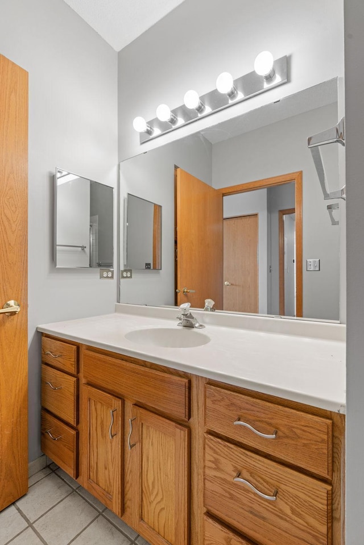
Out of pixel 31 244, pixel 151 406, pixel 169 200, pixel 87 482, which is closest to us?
pixel 151 406

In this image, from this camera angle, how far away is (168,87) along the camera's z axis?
5.43ft

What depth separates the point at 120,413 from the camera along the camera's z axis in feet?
3.42

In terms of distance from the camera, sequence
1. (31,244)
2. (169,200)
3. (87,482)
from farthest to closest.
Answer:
(169,200) → (31,244) → (87,482)

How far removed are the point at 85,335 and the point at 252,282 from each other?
86 centimetres

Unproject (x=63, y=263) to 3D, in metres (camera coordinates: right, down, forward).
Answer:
(-0.70, -0.05, 1.56)

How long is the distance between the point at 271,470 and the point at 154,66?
7.10 feet

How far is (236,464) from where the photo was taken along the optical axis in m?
0.74

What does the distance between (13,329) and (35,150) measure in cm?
96

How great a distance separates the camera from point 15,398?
1271mm

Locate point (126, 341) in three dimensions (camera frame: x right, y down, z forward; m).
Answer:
(-0.24, 0.30, 1.13)

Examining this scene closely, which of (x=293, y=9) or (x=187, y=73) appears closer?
(x=293, y=9)

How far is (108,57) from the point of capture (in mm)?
1857

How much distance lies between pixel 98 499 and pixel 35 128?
1896 millimetres

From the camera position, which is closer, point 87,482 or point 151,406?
point 151,406

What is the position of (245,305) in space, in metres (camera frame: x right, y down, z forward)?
(0.34, 0.17, 1.40)

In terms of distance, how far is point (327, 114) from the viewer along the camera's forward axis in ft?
3.78

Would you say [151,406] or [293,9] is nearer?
[151,406]

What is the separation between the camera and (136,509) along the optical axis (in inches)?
39.3

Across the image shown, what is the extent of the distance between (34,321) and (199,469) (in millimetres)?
1107

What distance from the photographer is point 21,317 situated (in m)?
1.30

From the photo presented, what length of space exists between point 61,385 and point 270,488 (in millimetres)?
1044

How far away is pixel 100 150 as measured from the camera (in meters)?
1.80
